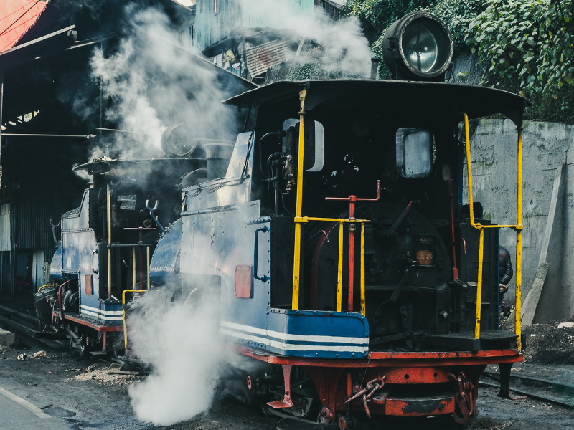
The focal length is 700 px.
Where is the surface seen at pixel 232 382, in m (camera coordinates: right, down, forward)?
(-0.57, 1.73, 7.21)

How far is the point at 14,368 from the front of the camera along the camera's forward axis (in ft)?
36.6

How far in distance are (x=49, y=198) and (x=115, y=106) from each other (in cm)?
953

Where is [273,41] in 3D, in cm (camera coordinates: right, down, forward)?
(-52, -680, 2735)

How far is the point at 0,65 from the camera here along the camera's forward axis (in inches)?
531

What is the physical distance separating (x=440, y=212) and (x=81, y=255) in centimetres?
740

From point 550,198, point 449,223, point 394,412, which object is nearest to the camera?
point 394,412

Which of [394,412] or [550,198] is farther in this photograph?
[550,198]

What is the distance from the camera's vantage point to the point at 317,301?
579 centimetres

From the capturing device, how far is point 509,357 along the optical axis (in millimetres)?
5951

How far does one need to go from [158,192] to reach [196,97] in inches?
199

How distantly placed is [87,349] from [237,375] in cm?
512

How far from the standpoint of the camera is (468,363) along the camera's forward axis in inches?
226

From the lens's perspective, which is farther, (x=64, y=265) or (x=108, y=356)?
(x=64, y=265)

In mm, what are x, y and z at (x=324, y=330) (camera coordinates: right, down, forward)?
(293, 904, 5446)

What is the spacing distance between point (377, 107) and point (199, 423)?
11.4ft

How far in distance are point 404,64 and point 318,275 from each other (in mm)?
2105

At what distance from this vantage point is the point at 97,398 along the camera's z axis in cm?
836

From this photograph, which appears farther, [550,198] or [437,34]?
[550,198]

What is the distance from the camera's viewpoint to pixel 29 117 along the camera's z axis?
86.2ft

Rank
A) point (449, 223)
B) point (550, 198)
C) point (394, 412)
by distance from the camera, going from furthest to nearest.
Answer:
point (550, 198)
point (449, 223)
point (394, 412)

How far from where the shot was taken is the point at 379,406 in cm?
552

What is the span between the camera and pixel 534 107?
1485 centimetres
